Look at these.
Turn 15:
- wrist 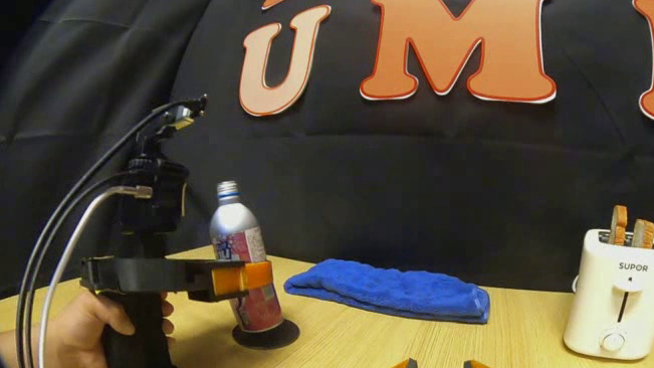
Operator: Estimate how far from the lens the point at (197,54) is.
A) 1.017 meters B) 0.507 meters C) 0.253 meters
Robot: A
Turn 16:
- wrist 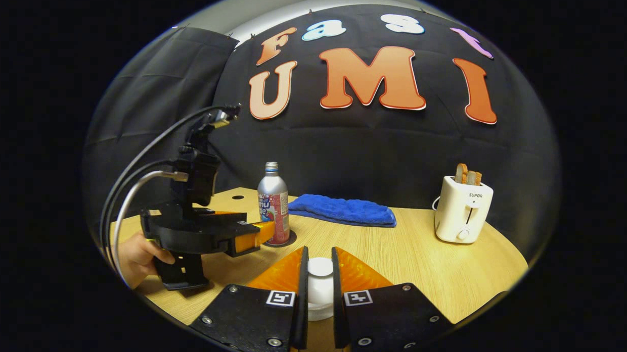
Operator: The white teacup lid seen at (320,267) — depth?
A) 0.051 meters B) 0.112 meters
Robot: B
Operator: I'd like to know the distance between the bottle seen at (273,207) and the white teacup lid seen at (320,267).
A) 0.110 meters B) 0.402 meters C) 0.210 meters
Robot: C
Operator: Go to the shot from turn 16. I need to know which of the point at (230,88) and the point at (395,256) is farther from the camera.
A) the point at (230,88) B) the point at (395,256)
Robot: A
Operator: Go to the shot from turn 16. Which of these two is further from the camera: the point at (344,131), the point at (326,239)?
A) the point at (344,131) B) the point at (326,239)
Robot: A
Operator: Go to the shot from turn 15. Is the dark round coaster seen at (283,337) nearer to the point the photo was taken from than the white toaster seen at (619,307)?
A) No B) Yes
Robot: A
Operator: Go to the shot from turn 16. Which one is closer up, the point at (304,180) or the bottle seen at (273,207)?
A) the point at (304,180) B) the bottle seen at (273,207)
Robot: B
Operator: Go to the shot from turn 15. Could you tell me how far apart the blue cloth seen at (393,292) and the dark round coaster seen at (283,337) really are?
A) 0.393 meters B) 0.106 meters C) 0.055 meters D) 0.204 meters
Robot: D
